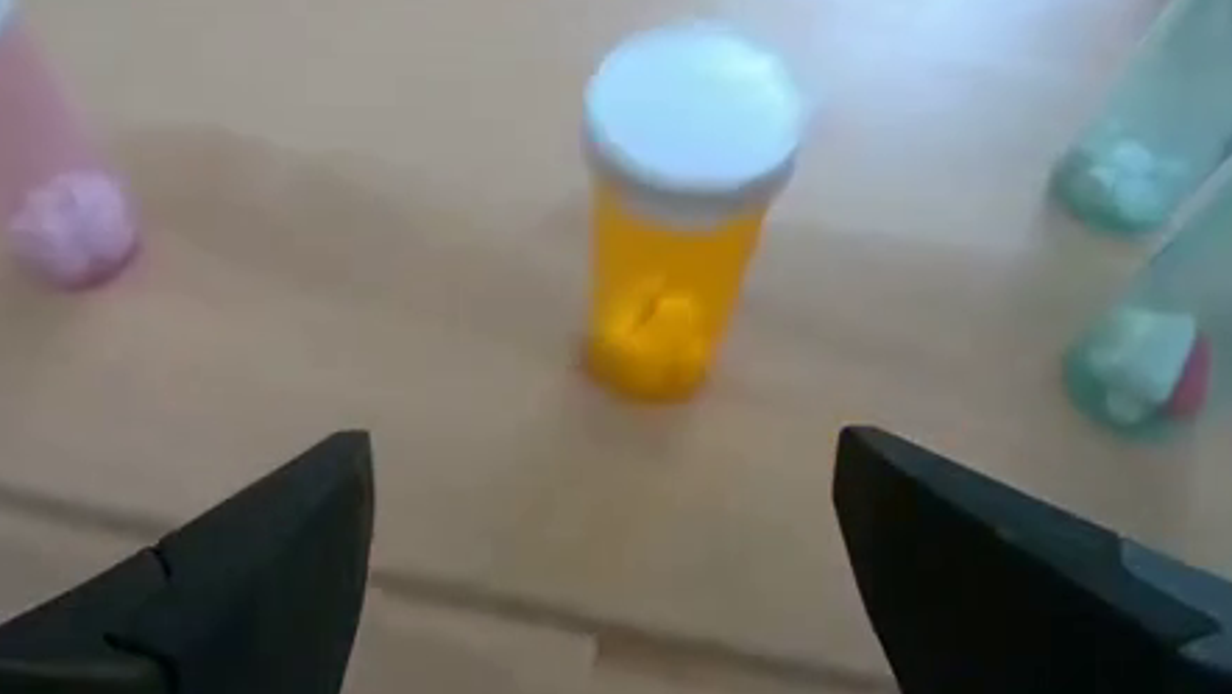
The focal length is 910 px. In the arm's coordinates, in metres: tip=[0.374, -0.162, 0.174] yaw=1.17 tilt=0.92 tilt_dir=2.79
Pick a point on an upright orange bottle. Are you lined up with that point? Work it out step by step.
Upright orange bottle: pixel (681, 207)
Where the gripper would land if lowered straight down: (616, 556)
Offset right in the image: about 0.008 m
Offset up in the image: about 0.023 m
Image right, in the arm's axes = (cos(yaw), sin(yaw)) = (cos(1.17), sin(1.17)) = (0.390, 0.921)
Image up, in the arm's axes = (-sin(yaw), cos(yaw)) = (-0.921, 0.390)
Move = offset right * image right + offset up * image up = 0.008 * (0.390, 0.921) + 0.023 * (-0.921, 0.390) = (-0.018, 0.016) m
New position = tip + move = (0.374, -0.162) + (-0.018, 0.016) = (0.356, -0.146) m
Length of the move = sqrt((-0.018)^2 + 0.016^2) = 0.024 m
Lined up (within 0.02 m)? 0.024 >= 0.02, so no
